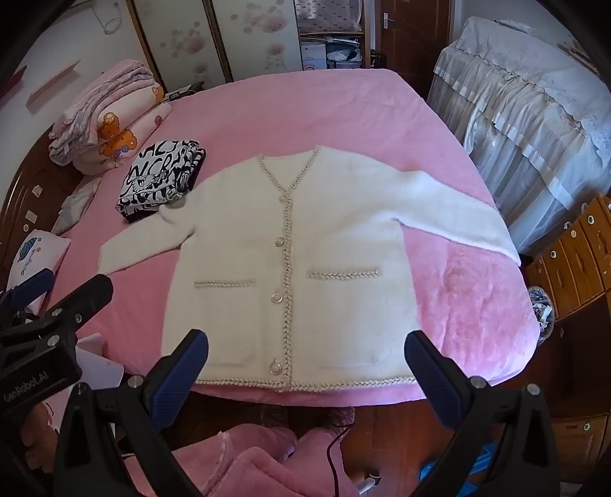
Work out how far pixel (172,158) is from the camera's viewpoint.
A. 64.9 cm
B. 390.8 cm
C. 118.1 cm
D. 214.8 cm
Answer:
A.
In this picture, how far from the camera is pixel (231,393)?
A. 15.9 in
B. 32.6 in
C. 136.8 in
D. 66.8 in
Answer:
A.
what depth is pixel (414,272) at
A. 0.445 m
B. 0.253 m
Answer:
A.
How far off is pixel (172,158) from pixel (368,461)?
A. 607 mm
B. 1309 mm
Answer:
B.
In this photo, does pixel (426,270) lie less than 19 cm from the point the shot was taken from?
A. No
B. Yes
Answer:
A.
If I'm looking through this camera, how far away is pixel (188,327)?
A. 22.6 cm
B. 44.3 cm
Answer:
B.
